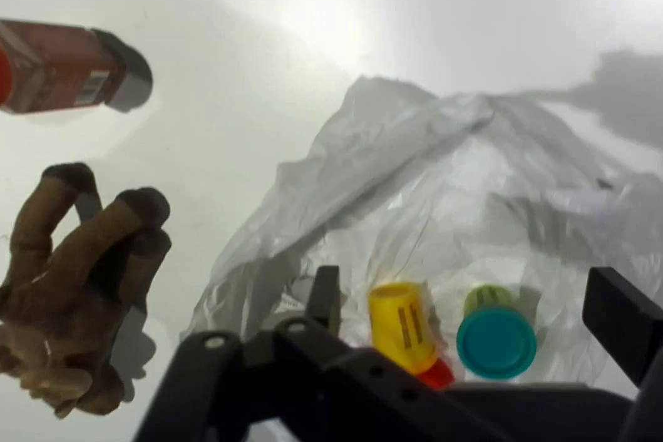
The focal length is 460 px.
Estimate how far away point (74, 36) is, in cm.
31.2
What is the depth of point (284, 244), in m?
0.264
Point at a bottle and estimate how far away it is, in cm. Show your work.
Location: (51, 67)
Endpoints: (63, 25), (63, 108)
Span in pixels = 108 − 25 = 83 px
Actual span ≈ 5.5 cm
Depth = focal length × actual span / span in pixels = 460 × 5.5 / 83 = 30.5 cm
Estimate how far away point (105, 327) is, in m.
0.375
